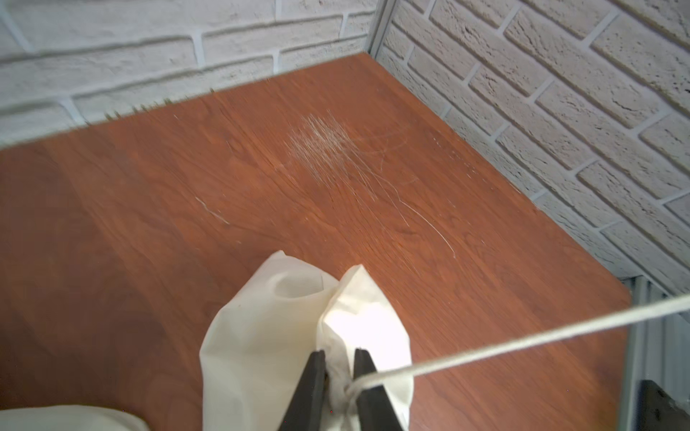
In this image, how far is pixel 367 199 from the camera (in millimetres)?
356

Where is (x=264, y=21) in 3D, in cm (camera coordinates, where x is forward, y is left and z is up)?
(39.2, 12.2, 30.4)

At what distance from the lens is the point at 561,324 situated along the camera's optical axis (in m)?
0.35

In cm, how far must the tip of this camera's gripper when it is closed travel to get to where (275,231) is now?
22.0

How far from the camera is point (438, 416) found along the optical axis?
0.825 feet

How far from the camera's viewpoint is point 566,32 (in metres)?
0.39

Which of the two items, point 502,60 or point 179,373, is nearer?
point 179,373

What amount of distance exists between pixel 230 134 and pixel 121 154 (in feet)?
0.42

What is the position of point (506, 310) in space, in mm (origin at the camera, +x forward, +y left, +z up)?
(333, -230, -116)

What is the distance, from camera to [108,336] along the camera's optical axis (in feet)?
0.70

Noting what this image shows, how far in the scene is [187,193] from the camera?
29.0cm

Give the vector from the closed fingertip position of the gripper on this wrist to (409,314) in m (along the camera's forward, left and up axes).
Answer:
(0.198, -0.084, -0.056)

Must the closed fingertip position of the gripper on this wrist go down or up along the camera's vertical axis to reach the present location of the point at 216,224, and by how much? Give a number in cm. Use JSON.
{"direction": "up", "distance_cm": 4.7}

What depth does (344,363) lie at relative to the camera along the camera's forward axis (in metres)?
0.09

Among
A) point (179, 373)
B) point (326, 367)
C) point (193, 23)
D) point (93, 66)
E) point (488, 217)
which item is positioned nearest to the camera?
point (326, 367)

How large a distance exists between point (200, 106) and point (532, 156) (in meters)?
0.62

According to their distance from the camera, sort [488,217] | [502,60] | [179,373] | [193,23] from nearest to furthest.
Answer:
[179,373]
[193,23]
[488,217]
[502,60]

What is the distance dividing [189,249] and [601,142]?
2.145 ft

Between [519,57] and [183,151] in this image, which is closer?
[183,151]

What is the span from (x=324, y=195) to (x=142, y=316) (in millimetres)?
230

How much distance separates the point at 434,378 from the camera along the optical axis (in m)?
0.27

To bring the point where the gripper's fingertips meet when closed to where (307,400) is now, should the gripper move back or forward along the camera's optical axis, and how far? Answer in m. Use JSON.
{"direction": "back", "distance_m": 0.028}

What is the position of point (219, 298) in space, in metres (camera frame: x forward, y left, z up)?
(0.248, 0.123, -0.074)

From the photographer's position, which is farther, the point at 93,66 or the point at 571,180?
the point at 571,180

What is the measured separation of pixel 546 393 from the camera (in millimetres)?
294

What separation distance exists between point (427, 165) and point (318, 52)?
32.6cm

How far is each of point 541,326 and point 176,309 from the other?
45.6cm
